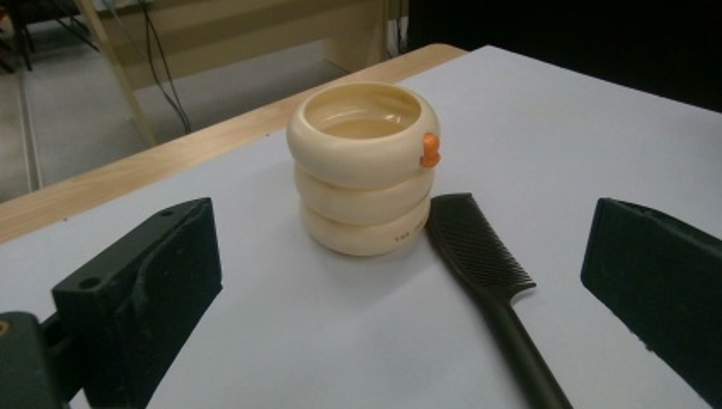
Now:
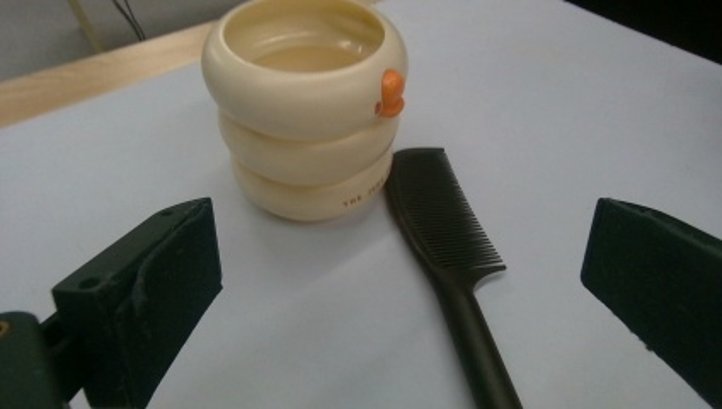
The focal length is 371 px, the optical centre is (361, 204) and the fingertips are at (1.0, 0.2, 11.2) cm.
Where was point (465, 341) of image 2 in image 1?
[509, 343]
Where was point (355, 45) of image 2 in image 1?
[396, 117]
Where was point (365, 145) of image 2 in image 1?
[410, 191]
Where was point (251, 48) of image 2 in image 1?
[319, 123]
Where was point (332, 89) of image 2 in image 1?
[388, 149]
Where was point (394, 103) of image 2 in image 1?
[433, 156]
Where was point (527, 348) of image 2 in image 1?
[563, 351]
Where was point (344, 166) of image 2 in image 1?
[396, 207]
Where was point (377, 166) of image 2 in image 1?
[419, 208]
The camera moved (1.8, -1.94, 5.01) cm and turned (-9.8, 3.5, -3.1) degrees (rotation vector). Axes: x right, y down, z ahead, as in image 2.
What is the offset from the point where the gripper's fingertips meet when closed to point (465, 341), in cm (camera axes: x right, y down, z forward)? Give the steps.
In image 1: (509, 343)
Lens distortion: small
Without the rotation = (509, 343) rotated by (9.8, -3.5, 3.1) degrees = (471, 279)
Disparity in y = 279 - 341 = -62 px
Pixels from centre = 279 - 204 = 75 px
Depth = (focal length * move down - pixels from centre * move ahead) / disparity = (371 * (-1.94) - 75 * 5.01) / (-62) = (-719.74 - 375.75) / (-62) = -1095.49 / (-62) = 17.7 cm
Right of the camera = (x - centre x) * depth / focal length = (465 - 361) * 17.7 / 371 = 5.0 cm
Down from the camera = (y - centre y) * depth / focal length = (341 - 204) * 17.7 / 371 = 6.5 cm
Offset = (right, down, depth) - fingertips = (5.0, 6.5, 17.7) - (1.0, 0.2, 11.2) = (4.0, 6.3, 6.5) cm
Between the fingers? no
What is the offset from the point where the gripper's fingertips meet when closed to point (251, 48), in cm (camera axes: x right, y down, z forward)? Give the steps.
In image 1: (319, 123)
Lens distortion: small
Without the rotation = (319, 123) rotated by (9.8, -3.5, 3.1) degrees = (299, 49)
Disparity in x = 299 - 251 = 48 px
Pixels from centre = 299 - 361 = -62 px
Depth = (focal length * move right - pixels from centre * move ahead) / disparity = (371 * 1.8 - (-62) * 5.01) / 48 = (667.8 - (-310.62)) / 48 = 978.42 / 48 = 20.4 cm
Right of the camera = (x - centre x) * depth / focal length = (251 - 361) * 20.4 / 371 = -6.0 cm
Down from the camera = (y - centre y) * depth / focal length = (48 - 204) * 20.4 / 371 = -8.6 cm
Offset = (right, down, depth) - fingertips = (-6.0, -8.6, 20.4) - (1.0, 0.2, 11.2) = (-7.0, -8.8, 9.2) cm
Between the fingers? no
